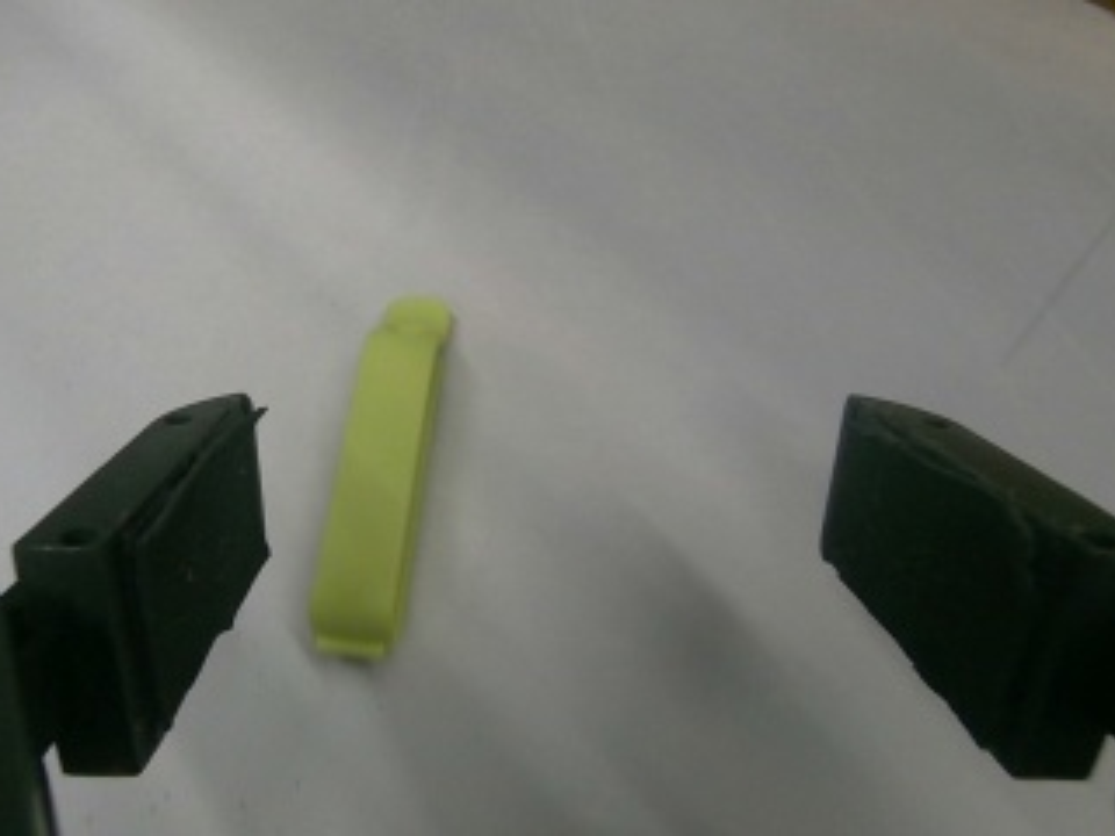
**With the gripper opened to 2.5 cm, will the yellow-green strip fit between the fingers?
1) No
2) Yes**
2

